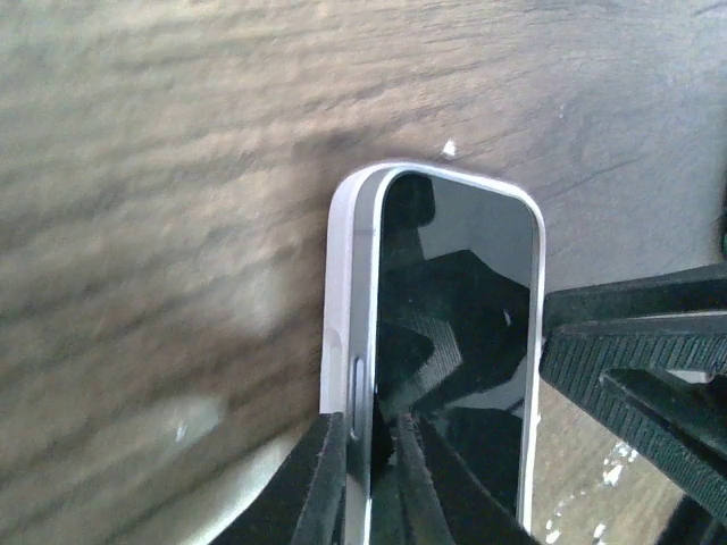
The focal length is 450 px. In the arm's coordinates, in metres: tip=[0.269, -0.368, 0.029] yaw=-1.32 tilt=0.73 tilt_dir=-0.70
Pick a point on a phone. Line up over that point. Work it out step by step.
Phone: pixel (435, 258)
Where the gripper would land: (370, 438)
Error right in the picture ≈ 0.020 m
Error up in the picture ≈ 0.038 m
Picture right, in the arm's axes = (cos(yaw), sin(yaw)) = (cos(-1.32), sin(-1.32)) = (0.248, -0.969)
Picture up, in the arm's axes = (-sin(yaw), cos(yaw)) = (0.969, 0.248)
Move = error right × picture right + error up × picture up = 0.020 × (0.248, -0.969) + 0.038 × (0.969, 0.248) = (0.042, -0.010) m
Goal = tip + move = (0.269, -0.368) + (0.042, -0.010) = (0.311, -0.378) m
Distance to move = √(0.042² + (-0.010)²) = 0.043 m
Already lined up (within 0.02 m)? 0.043 ≥ 0.02, so no
